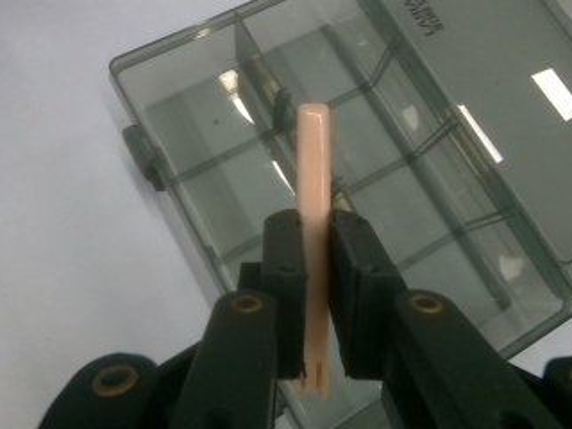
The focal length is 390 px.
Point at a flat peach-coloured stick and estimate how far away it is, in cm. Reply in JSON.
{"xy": [310, 190], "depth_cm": 8.9}
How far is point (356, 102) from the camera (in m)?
0.220
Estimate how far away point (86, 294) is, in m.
0.190
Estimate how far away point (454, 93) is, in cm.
22.3
